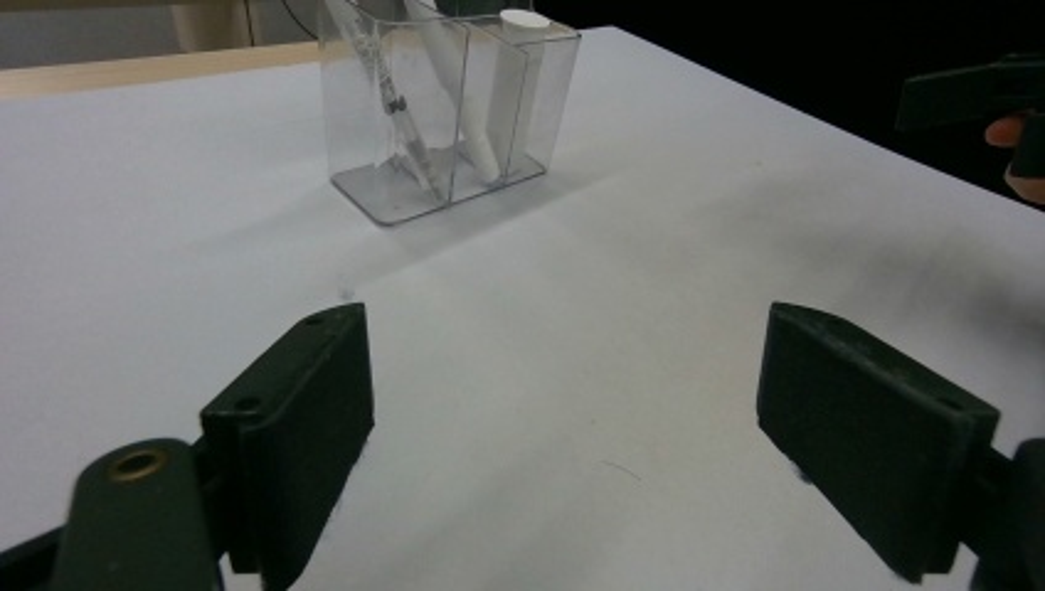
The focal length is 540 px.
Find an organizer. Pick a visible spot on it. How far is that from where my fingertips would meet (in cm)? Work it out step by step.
Where the fingertips would meet: pixel (567, 331), depth ≈ 11.4 cm
Organizer: pixel (447, 72), depth ≈ 24.2 cm
Forward = object depth - fingertip depth = 24.2 - 11.4 = 12.8 cm
Right of the fingertips ≈ -4.3 cm
Down from the fingertips ≈ -10.9 cm
Distance = √(forward² + right² + down²) = √(12.8² + (-4.3)² + (-10.9)²) = 17.4 cm
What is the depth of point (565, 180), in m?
0.346
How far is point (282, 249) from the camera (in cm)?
25.2
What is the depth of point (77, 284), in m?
0.216
